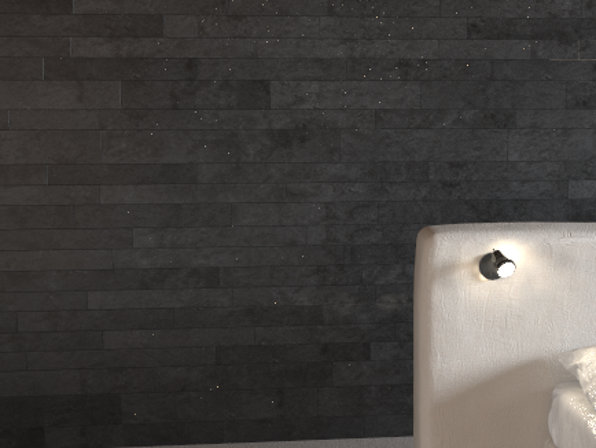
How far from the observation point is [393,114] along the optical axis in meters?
5.16

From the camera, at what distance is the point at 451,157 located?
5.20 metres

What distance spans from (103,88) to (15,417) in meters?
1.43

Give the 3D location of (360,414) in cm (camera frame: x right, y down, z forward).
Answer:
(27, 84, 532)

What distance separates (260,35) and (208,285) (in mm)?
1065

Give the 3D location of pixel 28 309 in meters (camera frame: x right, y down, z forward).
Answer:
(-1.12, 0.36, 5.19)

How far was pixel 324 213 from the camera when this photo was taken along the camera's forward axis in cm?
520

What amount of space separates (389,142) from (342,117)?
0.73 feet

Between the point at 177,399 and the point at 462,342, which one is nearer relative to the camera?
the point at 462,342

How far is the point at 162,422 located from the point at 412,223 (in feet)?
4.52

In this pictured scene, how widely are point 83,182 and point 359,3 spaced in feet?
4.45

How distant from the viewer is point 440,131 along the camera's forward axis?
5180 millimetres

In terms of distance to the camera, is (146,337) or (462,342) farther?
(146,337)

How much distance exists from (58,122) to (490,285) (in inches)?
83.8

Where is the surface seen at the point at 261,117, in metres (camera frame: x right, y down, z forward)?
(-0.15, -0.44, 5.14)

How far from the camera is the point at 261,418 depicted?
17.4 feet

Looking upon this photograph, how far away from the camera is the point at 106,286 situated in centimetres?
520

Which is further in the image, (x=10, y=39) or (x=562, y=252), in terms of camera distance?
(x=10, y=39)

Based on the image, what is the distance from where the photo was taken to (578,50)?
5167 millimetres

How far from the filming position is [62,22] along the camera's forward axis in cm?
505

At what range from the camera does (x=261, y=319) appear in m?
5.25
